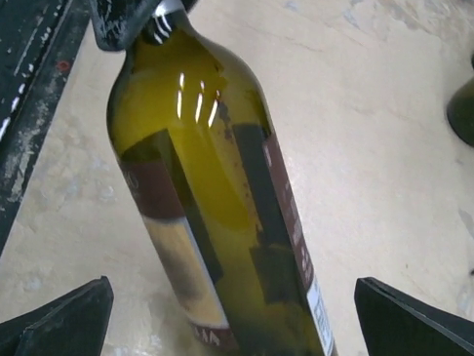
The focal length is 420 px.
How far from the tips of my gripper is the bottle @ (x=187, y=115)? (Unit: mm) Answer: 68
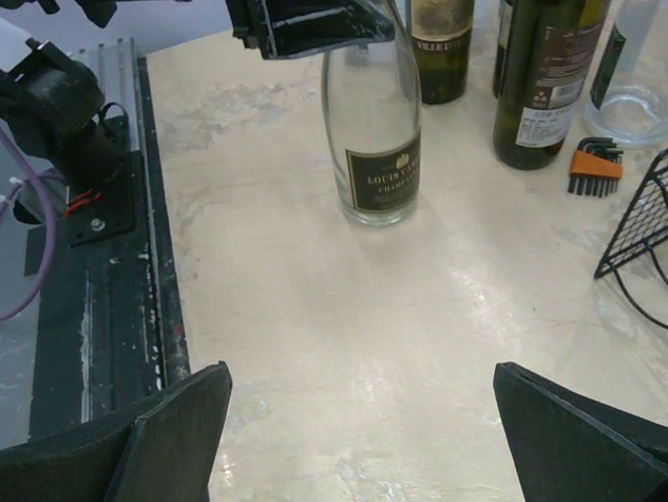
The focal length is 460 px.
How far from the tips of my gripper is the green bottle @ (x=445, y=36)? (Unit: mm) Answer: 441
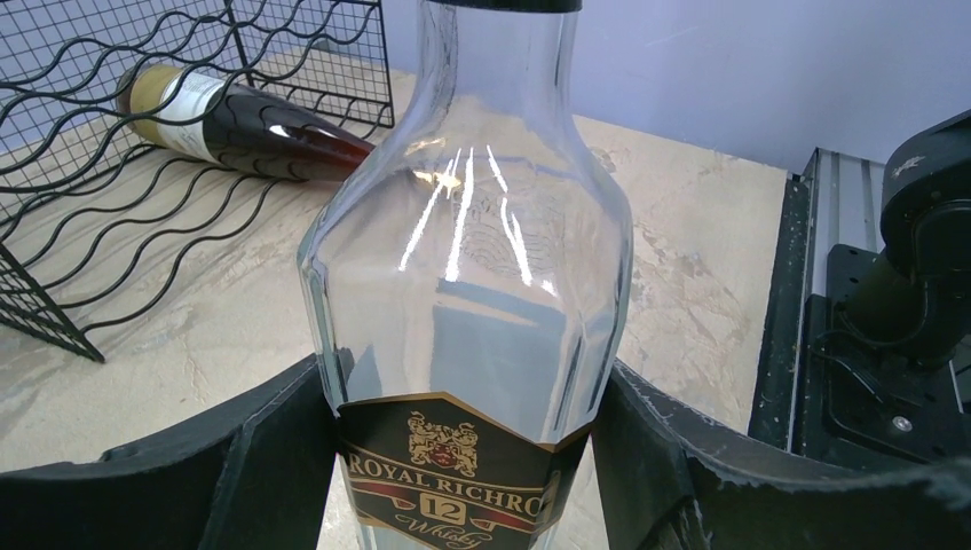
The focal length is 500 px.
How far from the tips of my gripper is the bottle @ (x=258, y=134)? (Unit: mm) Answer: 363
